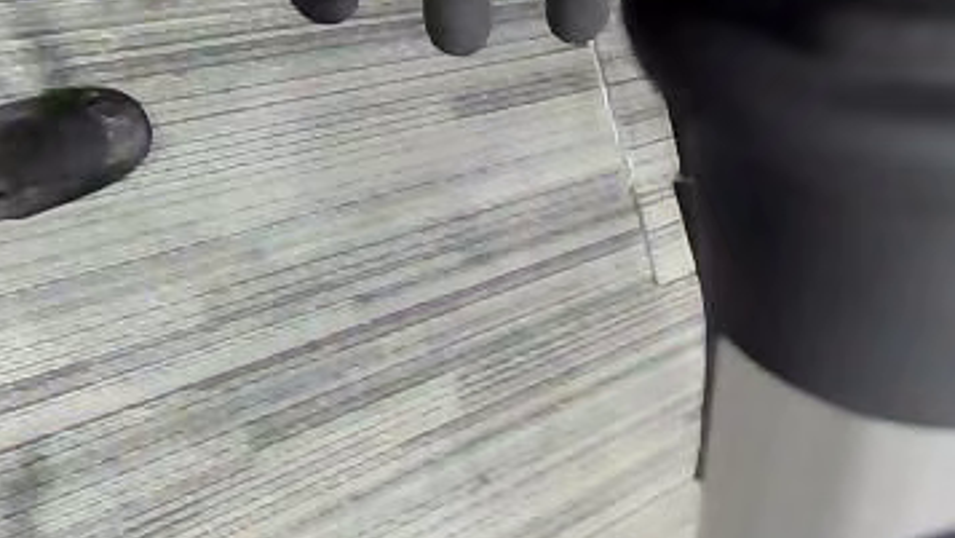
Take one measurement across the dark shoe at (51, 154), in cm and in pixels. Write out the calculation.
True size ≈ 7.3 cm
Edge pixels: (31, 96), (69, 202)
Size in pixels = √((69 − 31)² + (202 − 96)²) = 113 px
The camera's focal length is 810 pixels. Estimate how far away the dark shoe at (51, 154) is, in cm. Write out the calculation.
Depth = focal length × true size ÷ size in pixels = 810 × 7.3 ÷ 113 = 52.3 cm
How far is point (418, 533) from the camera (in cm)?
65.2
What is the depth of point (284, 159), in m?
0.609
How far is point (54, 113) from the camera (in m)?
0.518
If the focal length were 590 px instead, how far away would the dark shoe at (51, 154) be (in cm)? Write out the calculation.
Depth = focal length × true size ÷ size in pixels = 590 × 7.3 ÷ 113 = 38.1 cm
